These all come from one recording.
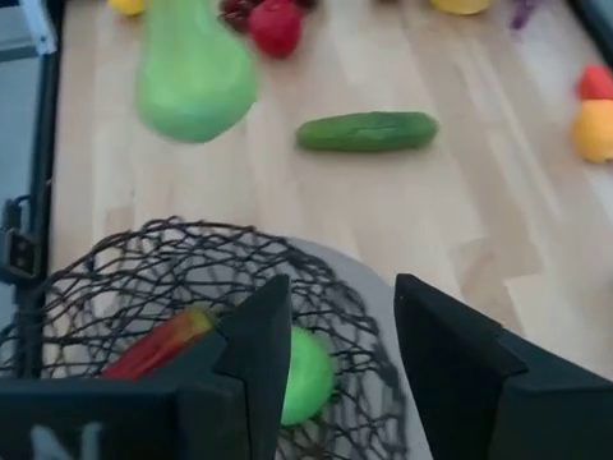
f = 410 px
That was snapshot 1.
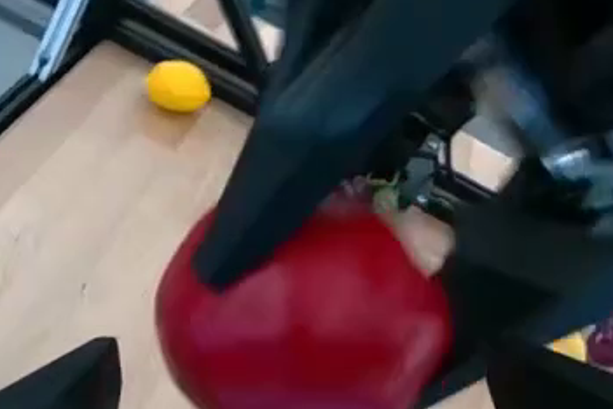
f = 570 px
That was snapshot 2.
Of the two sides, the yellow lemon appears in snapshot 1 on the right.
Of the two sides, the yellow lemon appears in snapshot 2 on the left.
